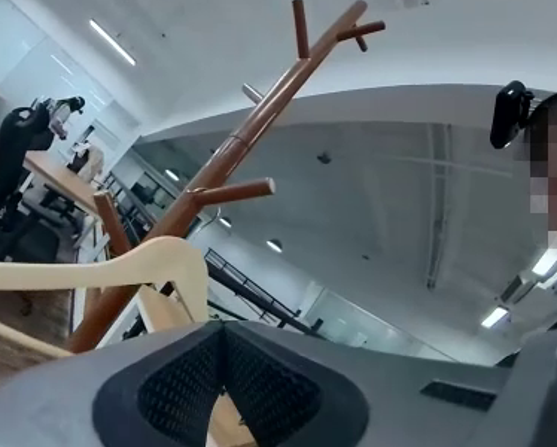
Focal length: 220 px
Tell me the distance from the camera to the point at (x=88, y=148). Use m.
2.15m.
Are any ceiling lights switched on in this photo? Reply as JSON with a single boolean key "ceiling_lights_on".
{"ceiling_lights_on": true}
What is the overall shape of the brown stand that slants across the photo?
It is a long, straight pole with short pegs branching off it, a bit like a bare tree.
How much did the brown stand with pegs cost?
I can't tell what it cost, because the photo doesn't show its price.
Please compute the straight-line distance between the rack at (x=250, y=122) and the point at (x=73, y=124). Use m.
5.24m.
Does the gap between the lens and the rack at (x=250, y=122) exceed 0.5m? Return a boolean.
False
